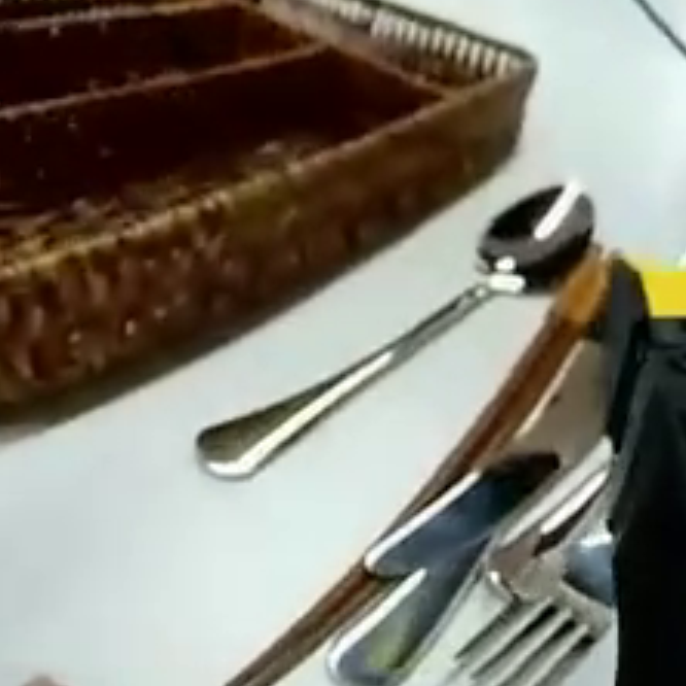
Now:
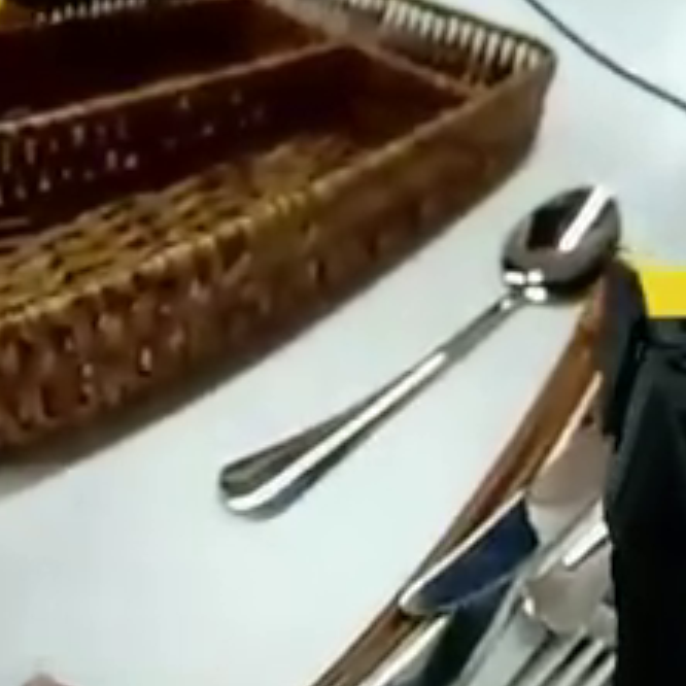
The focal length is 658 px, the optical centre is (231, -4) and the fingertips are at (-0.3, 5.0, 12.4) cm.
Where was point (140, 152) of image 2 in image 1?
[132, 144]
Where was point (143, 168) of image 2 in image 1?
[134, 158]
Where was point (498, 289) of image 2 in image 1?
[472, 276]
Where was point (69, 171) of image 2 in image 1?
[64, 160]
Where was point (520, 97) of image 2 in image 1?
[500, 99]
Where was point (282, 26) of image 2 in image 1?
[270, 31]
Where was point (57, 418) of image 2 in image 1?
[44, 380]
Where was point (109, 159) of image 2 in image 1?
[103, 149]
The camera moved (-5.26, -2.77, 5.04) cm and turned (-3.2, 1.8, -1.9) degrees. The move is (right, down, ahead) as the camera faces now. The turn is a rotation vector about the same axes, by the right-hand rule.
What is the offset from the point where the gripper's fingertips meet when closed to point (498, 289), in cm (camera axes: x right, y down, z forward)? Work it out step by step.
Same point in image 1: (472, 276)
Lens distortion: too large to triangulate
Depth by eye ≈ 21.2 cm
Right of the camera ≈ 9.9 cm
Down from the camera ≈ 10.9 cm
Offset = (right, down, depth) − fingertips = (9.9, 10.9, 21.2) − (-0.3, 5.0, 12.4) = (10.2, 5.9, 8.8) cm
Between the fingers? no
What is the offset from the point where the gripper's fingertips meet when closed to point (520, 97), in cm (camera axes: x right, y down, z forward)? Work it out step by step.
Same point in image 1: (500, 99)
Lens distortion: too large to triangulate
Depth by eye ≈ 28.3 cm
Right of the camera ≈ 13.5 cm
Down from the camera ≈ 4.7 cm
Offset = (right, down, depth) − fingertips = (13.5, 4.7, 28.3) − (-0.3, 5.0, 12.4) = (13.8, -0.3, 15.9) cm
Between the fingers? no
